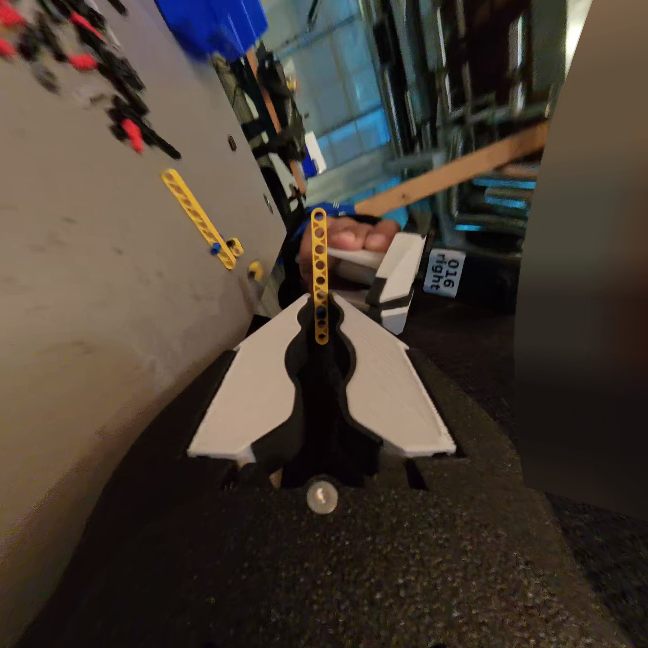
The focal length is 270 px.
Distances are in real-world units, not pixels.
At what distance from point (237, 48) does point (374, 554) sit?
557mm

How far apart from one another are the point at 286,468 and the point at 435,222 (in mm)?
5345

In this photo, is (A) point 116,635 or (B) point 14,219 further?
(B) point 14,219

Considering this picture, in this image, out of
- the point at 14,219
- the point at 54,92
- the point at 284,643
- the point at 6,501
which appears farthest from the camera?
the point at 54,92

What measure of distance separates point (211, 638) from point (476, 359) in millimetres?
214

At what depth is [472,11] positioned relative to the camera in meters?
3.016

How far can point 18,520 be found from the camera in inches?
2.33

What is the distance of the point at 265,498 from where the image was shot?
0.169 feet

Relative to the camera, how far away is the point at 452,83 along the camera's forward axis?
3560mm

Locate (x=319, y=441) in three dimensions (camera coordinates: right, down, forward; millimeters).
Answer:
(-3, 70, 161)

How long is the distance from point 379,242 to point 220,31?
1.058ft

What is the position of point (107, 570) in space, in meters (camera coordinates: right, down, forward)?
(-0.034, 0.039, 0.043)

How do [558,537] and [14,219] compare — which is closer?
[558,537]

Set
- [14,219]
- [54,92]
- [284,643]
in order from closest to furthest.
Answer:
[284,643] → [14,219] → [54,92]

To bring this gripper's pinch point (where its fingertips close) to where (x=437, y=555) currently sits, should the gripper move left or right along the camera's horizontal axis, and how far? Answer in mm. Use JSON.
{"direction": "right", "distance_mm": 19}

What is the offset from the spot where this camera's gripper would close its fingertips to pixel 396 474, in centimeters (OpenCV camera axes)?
(1.6, 4.7, -9.4)

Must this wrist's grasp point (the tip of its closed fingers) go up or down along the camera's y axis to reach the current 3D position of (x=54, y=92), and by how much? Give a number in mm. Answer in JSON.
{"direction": "up", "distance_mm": 79}

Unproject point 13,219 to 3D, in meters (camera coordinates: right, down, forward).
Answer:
(-0.091, -0.030, 0.079)

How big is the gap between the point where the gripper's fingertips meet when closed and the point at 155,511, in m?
0.117

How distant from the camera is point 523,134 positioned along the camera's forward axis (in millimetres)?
2398

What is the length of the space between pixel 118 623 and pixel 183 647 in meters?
0.010

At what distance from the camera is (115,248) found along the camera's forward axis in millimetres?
112

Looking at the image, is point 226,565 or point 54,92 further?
point 54,92

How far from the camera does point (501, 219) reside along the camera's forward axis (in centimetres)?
305.3

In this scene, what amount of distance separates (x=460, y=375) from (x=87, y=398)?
0.665 ft

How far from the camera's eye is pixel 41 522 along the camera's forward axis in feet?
0.205

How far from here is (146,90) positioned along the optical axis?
0.618ft
